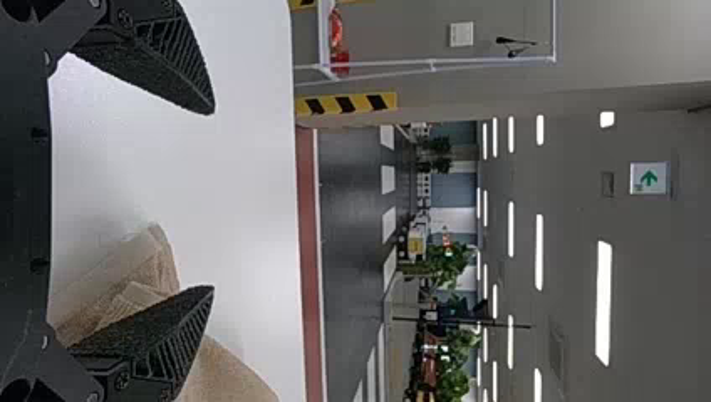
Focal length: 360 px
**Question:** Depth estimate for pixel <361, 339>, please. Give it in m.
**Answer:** about 4.79 m

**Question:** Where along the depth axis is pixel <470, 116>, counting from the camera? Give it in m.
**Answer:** about 2.52 m

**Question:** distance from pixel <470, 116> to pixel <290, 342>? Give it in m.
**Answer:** about 2.29 m

